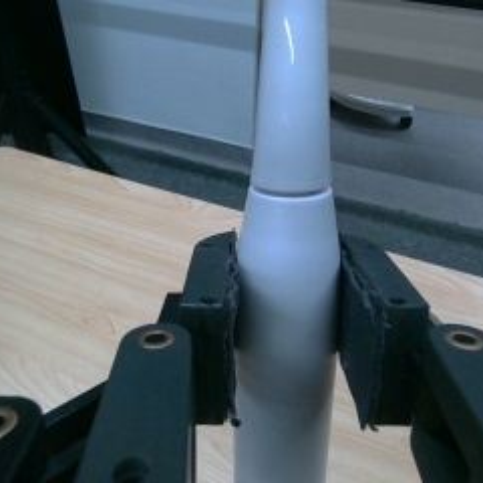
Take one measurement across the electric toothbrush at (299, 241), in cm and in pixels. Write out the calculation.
Real size ≈ 2.0 cm
Endpoints: (238, 241), (337, 242)
Size in pixels = sqrt((337 - 238)^2 + (242 - 241)^2) = 99 px
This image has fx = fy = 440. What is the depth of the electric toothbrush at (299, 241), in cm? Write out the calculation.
Distance from the camera = focal length * real size / size in pixels = 440 * 2.0 / 99 = 8.9 cm
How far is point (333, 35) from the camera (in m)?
1.199
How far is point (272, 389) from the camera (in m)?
0.095
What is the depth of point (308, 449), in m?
0.105
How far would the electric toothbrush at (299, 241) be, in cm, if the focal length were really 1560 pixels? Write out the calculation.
Distance from the camera = focal length * real size / size in pixels = 1560 * 2.0 / 99 = 31.5 cm
